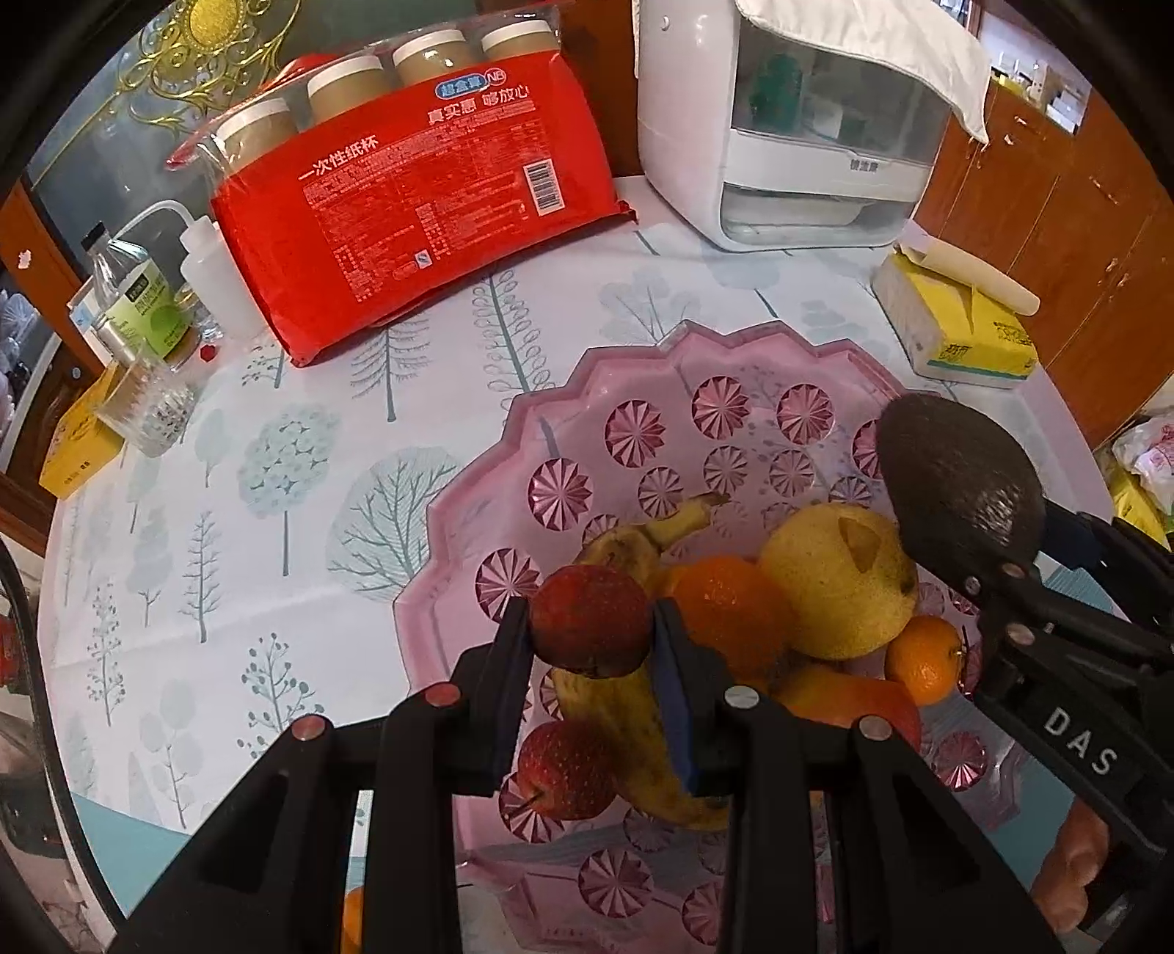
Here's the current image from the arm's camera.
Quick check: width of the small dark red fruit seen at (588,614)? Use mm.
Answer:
about 30 millimeters
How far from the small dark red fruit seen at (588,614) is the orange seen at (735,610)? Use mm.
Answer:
about 57 millimeters
